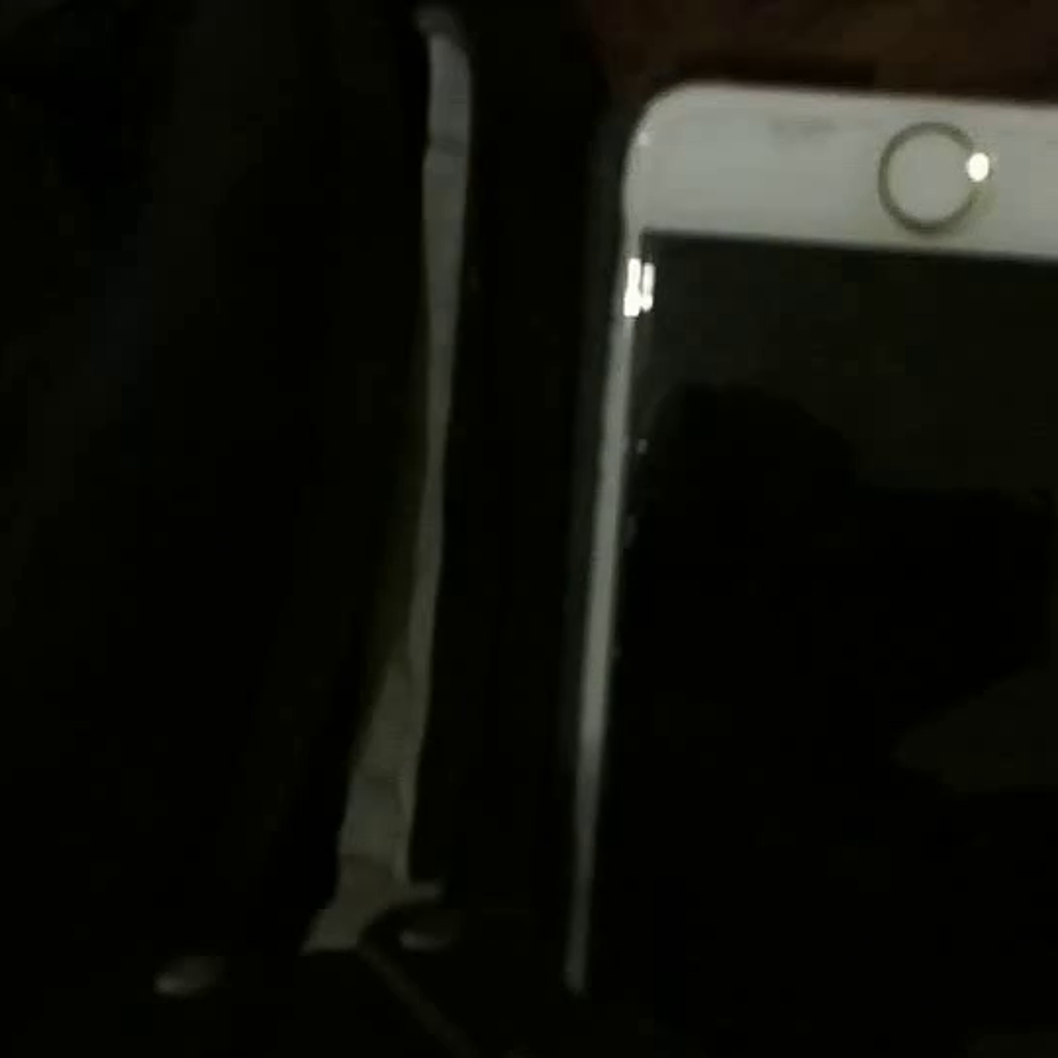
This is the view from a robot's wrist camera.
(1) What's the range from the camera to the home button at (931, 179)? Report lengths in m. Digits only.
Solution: 0.140
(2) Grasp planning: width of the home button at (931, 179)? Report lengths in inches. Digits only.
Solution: 0.4
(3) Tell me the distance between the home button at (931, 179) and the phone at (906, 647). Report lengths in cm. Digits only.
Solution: 4.6
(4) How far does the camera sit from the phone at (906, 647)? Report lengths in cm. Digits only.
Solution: 15.0
